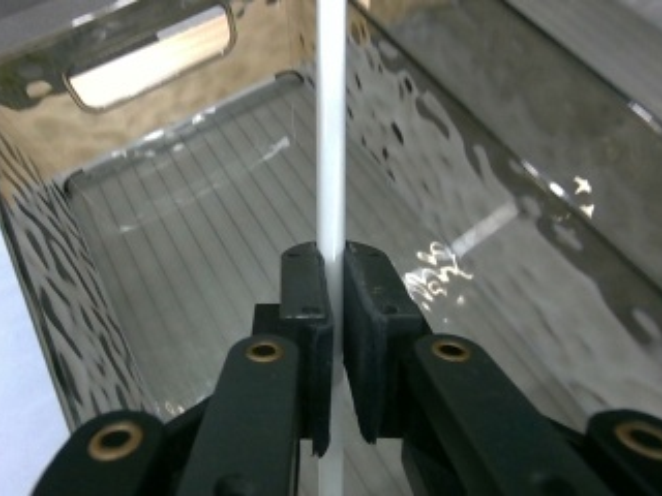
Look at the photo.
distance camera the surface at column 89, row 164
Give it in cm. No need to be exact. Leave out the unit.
23
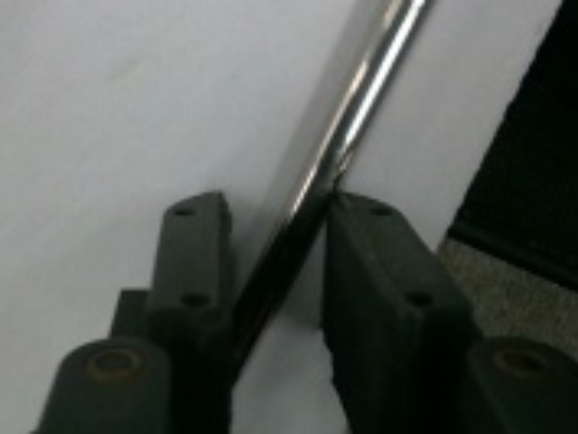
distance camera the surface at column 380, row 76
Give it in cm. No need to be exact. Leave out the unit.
10
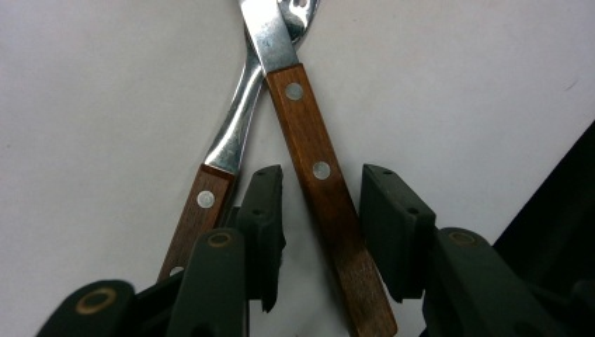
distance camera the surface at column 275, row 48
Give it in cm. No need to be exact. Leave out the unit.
11
